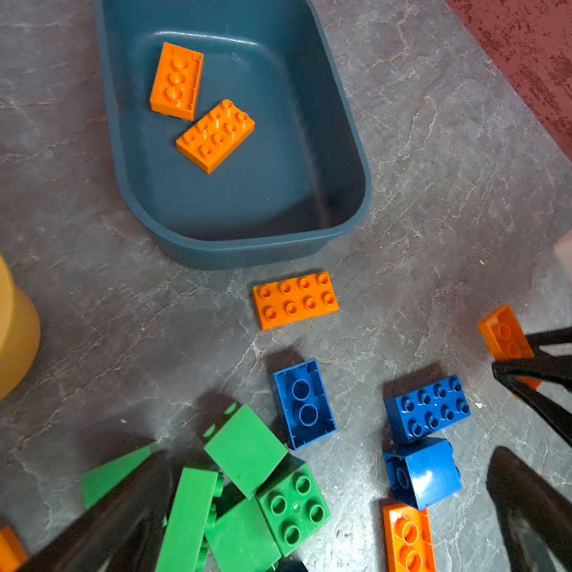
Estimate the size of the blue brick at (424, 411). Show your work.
True span ≈ 6.6 cm
Endpoints: (390, 423), (465, 398)
Apparent span = √((465 − 390)² + (423 − 398)²) = 79 px
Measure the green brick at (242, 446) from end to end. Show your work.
True span ≈ 3.9 cm
Endpoints: (222, 424), (269, 476)
Apparent span = √((269 − 222)² + (476 − 424)²) = 70 px
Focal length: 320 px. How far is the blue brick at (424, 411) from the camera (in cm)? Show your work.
Depth = focal length × true span / apparent span = 320 × 6.6 / 79 = 26.7 cm
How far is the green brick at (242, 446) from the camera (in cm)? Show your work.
Depth = focal length × true span / apparent span = 320 × 3.9 / 70 = 17.8 cm
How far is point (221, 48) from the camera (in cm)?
30.8
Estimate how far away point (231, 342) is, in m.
0.235
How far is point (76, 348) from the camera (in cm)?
20.2
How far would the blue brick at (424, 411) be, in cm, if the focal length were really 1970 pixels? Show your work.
Depth = focal length × true span / apparent span = 1970 × 6.6 / 79 = 164.6 cm
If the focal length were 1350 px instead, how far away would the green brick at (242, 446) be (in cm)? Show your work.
Depth = focal length × true span / apparent span = 1350 × 3.9 / 70 = 75.2 cm
